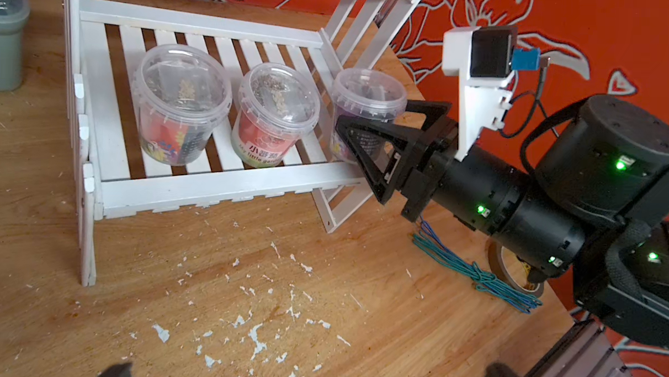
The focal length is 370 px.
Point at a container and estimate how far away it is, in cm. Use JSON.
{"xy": [181, 87], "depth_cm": 27.3}
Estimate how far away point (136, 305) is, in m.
0.359
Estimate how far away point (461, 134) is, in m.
0.285
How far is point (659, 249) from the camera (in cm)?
25.3
